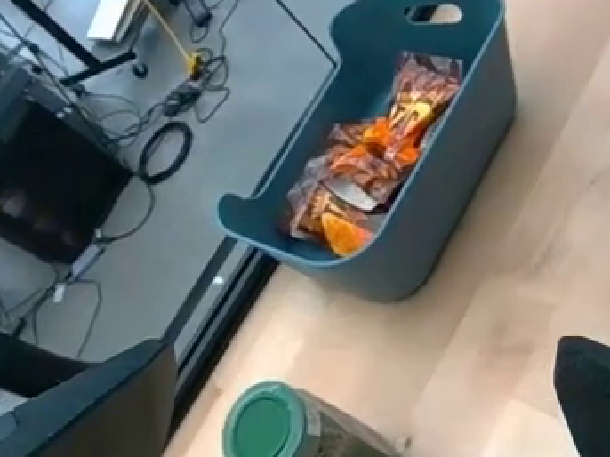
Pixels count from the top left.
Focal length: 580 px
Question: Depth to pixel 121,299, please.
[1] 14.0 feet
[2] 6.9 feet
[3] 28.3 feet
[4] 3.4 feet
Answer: [2]

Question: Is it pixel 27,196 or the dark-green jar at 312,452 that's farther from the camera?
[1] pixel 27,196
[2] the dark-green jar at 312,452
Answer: [1]

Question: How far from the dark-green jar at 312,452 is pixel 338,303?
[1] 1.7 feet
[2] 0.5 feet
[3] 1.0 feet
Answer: [2]

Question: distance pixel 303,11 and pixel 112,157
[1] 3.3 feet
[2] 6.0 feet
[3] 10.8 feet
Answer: [1]

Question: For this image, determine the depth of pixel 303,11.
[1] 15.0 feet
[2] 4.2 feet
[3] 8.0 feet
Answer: [3]

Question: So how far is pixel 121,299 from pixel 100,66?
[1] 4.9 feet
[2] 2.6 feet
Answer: [1]

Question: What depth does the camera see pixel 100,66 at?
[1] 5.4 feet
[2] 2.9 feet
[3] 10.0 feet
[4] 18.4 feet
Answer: [3]

